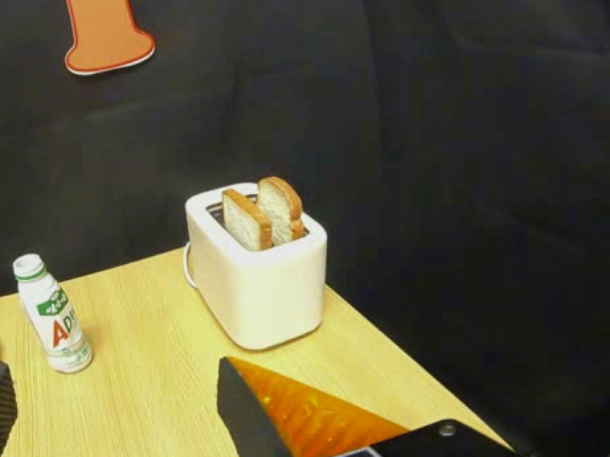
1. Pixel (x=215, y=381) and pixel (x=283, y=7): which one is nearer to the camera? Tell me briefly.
In the comparison between pixel (x=215, y=381) and pixel (x=283, y=7), the closer to the camera is pixel (x=215, y=381).
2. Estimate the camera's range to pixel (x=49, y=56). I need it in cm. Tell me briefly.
From where the picture was taken, pixel (x=49, y=56) is about 54.3 cm away.
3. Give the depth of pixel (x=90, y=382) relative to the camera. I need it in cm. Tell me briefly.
Measured from the camera, pixel (x=90, y=382) is 43.9 cm away.
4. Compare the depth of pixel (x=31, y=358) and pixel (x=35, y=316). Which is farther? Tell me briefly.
Looking at pixel (x=31, y=358) and pixel (x=35, y=316), the one further back is pixel (x=31, y=358).
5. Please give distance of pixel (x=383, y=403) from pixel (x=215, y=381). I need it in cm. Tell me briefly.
Going straight from pixel (x=383, y=403) to pixel (x=215, y=381) covers 19.3 cm.
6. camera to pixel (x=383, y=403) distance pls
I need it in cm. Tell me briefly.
The estimated depth of pixel (x=383, y=403) from the camera is 41.1 cm.
